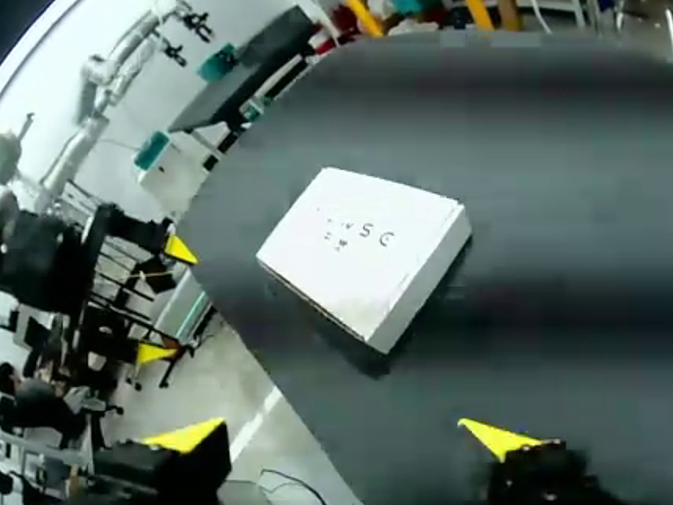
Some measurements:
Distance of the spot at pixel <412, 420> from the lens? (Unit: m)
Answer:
The z-distance from the camera to the spot at pixel <412, 420> is 0.235 m.
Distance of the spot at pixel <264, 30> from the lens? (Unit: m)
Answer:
The z-distance from the camera to the spot at pixel <264, 30> is 1.211 m.
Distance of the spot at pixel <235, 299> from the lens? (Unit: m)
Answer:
The z-distance from the camera to the spot at pixel <235, 299> is 0.454 m.
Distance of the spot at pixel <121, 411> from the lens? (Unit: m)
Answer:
The z-distance from the camera to the spot at pixel <121, 411> is 2.038 m.
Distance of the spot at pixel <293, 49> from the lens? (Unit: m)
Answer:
The z-distance from the camera to the spot at pixel <293, 49> is 1.314 m.
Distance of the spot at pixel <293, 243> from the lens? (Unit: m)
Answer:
The z-distance from the camera to the spot at pixel <293, 243> is 0.367 m.
